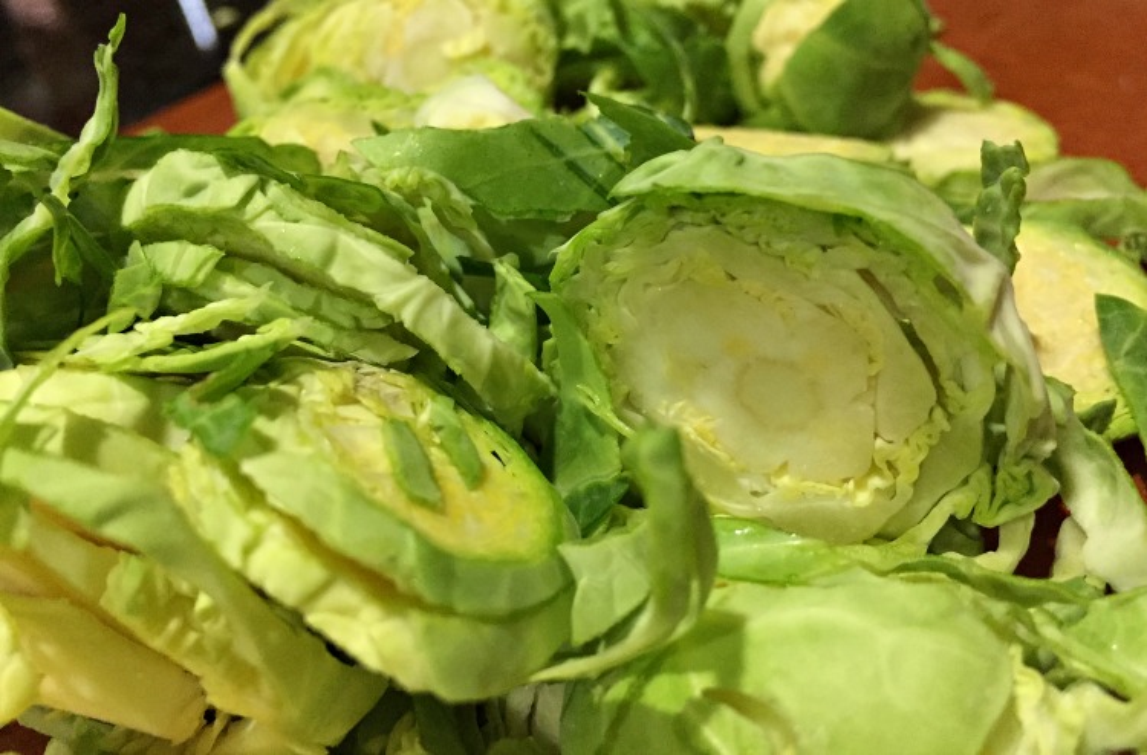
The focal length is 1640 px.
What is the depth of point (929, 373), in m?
0.124
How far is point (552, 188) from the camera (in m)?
0.137
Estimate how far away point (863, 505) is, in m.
0.127
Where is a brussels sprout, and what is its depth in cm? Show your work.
Position in the image: (814, 340)
Endpoints: (598, 220), (1052, 482)
Size in the image = √((1052 - 598)² + (482 - 220)²) = 524 px
Real size ≈ 4.0 cm
Distance = focal length × real size / size in the image = 1640 × 4.0 / 524 = 12.5 cm
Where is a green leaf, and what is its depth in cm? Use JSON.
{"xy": [1000, 200], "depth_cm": 13.0}
